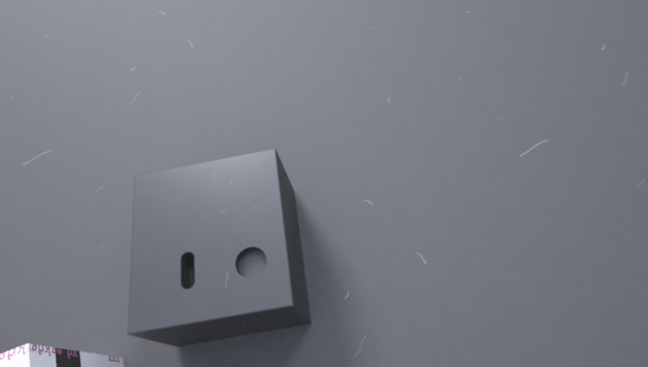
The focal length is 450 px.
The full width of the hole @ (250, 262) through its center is 1.6 cm.
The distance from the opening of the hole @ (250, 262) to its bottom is 0.6 cm.
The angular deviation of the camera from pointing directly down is 26 degrees.
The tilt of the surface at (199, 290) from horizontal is 0 degrees.
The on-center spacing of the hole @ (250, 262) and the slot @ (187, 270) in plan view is 3.3 cm.
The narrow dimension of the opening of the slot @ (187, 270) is 0.7 cm.
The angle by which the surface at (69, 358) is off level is 90 degrees.
